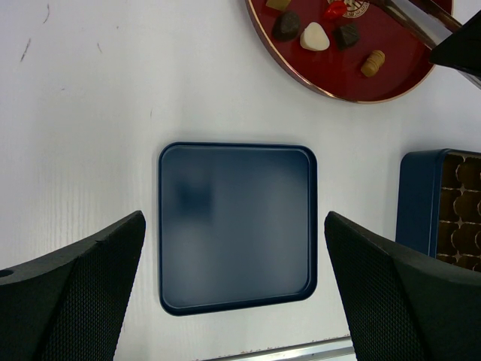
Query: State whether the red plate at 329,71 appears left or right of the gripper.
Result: right
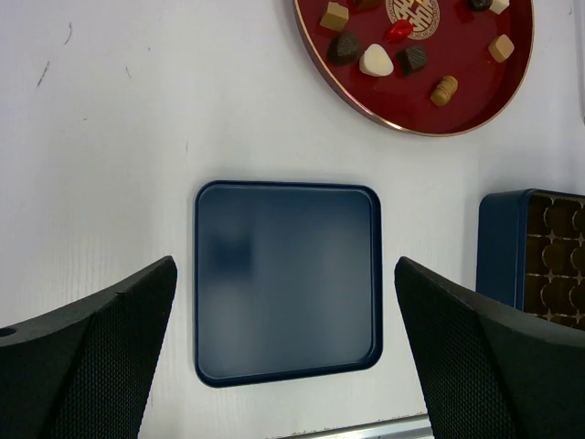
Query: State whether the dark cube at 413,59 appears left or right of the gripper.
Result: right
